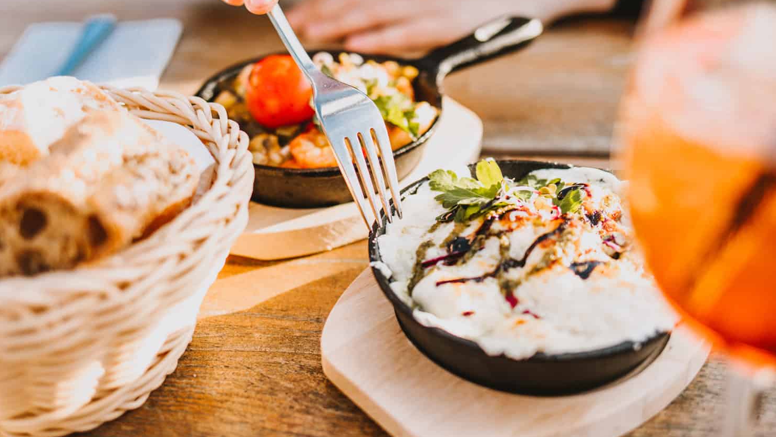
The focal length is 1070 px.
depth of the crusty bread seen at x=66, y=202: 44.1 cm
